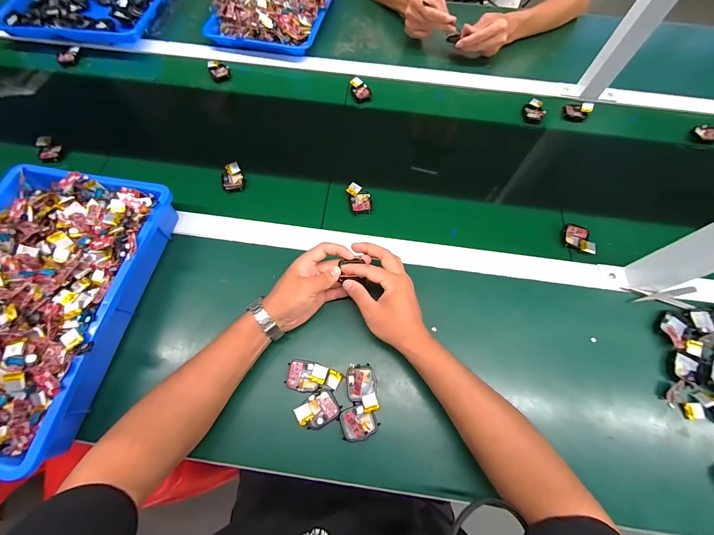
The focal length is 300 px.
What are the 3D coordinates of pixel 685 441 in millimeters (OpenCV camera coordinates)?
(408, 215, 374)

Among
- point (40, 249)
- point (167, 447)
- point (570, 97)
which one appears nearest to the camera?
point (167, 447)

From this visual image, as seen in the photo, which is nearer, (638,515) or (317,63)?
(638,515)

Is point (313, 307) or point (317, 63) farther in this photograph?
point (317, 63)

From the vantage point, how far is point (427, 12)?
61.1 centimetres

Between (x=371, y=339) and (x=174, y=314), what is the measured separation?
0.288 metres

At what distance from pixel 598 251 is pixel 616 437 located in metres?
0.267

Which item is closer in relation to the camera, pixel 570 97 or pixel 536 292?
pixel 536 292

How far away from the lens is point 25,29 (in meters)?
0.632

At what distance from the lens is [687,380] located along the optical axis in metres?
0.394

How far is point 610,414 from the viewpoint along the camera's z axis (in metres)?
0.389

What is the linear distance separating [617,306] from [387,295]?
14.01 inches

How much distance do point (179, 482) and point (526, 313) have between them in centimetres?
76.4

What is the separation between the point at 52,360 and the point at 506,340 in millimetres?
558

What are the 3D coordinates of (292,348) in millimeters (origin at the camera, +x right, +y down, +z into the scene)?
(-88, 110, 408)

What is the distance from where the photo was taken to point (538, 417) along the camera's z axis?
387mm

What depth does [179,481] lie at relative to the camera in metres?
0.639

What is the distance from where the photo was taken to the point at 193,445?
0.352 m

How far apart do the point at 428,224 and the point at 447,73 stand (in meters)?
0.415

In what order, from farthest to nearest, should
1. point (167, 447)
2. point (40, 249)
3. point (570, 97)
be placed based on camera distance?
point (570, 97), point (40, 249), point (167, 447)

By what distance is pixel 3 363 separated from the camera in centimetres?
32.9

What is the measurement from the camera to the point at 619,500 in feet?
1.137

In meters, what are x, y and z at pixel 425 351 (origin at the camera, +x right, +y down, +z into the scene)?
(0.080, 0.098, 0.354)
